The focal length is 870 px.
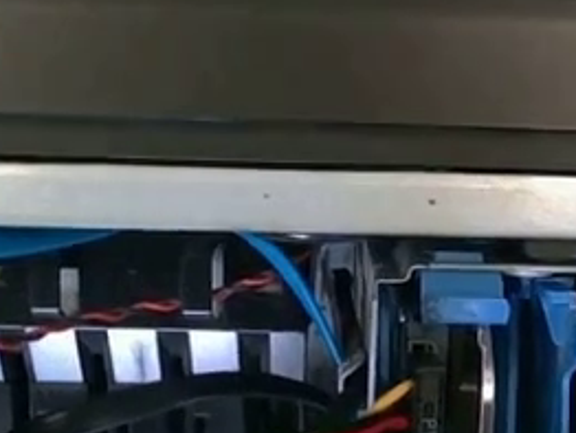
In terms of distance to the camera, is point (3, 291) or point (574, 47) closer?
point (574, 47)

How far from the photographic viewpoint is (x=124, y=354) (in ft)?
0.75

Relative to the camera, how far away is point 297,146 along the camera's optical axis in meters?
0.15

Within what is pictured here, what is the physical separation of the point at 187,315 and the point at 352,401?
0.160 ft

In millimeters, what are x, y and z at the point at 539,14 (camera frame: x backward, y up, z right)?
(-144, 34, 43)

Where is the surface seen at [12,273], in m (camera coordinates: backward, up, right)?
(-0.226, -0.015, -0.069)

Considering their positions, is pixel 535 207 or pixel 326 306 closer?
pixel 535 207

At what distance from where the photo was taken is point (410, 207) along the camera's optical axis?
14.9 cm

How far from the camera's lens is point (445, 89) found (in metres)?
0.14

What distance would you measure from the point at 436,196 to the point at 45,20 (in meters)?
0.07

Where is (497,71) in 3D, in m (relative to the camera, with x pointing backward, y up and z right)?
(-0.144, 0.025, 0.036)

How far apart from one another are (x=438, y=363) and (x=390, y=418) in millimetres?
15

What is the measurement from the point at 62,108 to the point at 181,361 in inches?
3.88

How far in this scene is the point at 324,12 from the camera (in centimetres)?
14.5

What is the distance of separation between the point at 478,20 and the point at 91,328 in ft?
0.41

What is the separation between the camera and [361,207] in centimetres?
15.0

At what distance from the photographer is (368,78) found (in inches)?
5.72

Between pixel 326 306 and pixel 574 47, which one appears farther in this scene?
pixel 326 306

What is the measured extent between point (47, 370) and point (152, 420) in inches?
1.20

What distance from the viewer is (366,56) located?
0.14 m

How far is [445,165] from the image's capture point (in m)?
0.15
